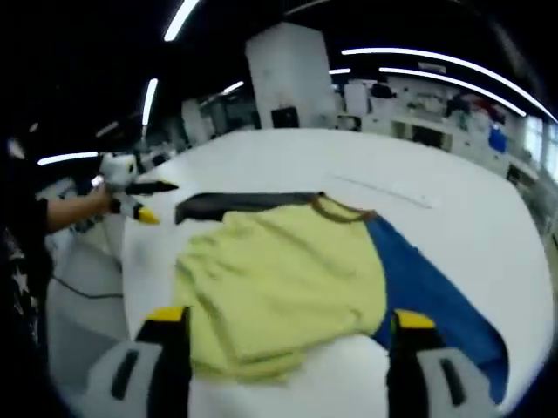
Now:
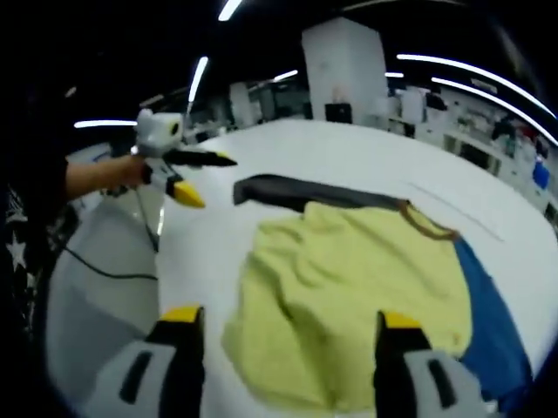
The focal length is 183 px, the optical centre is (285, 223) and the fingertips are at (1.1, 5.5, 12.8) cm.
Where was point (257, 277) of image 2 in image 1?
[189, 285]
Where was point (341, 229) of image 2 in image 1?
[250, 231]
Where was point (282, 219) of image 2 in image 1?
[209, 231]
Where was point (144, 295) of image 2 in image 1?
[114, 311]
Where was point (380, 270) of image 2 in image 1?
[285, 261]
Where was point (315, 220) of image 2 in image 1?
[230, 227]
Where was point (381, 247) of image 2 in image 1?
[287, 241]
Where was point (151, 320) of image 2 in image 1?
[121, 328]
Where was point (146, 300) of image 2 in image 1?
[115, 315]
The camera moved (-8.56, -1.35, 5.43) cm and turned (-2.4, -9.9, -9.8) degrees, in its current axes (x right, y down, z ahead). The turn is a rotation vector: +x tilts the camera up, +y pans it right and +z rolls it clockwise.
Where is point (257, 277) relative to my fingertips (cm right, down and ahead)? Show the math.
Match in image 1: (189, 285)
Lens distortion: too large to triangulate
Depth by eye ≈ 22.5 cm
Right of the camera ≈ -3.6 cm
Down from the camera ≈ 6.9 cm
Offset = (right, down, depth) − fingertips = (-3.6, 6.9, 22.5) − (1.1, 5.5, 12.8) = (-4.7, 1.4, 9.7) cm
Would closing now pinch that exact spot? no
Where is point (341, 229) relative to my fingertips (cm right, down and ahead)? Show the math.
Match in image 1: (250, 231)
Lens distortion: small
Without the rotation = (250, 231) rotated by (2.4, 9.9, 9.8) degrees = (282, 220)
Disparity in x = 282 − 341 = -59 px
Pixels from centre = 282 − 285 = -3 px
Depth = (focal length × move right − pixels from centre × move ahead) ÷ disparity = (183 × (-8.56) − (-3) × 5.43) ÷ (-59) = (-1566.48 − (-16.29)) ÷ (-59) = -1550.19 ÷ (-59) = 26.3 cm
Right of the camera ≈ 8.3 cm
Down from the camera ≈ 0.9 cm
Offset = (right, down, depth) − fingertips = (8.3, 0.9, 26.3) − (1.1, 5.5, 12.8) = (7.2, -4.6, 13.5) cm
Would closing now pinch that exact spot? no
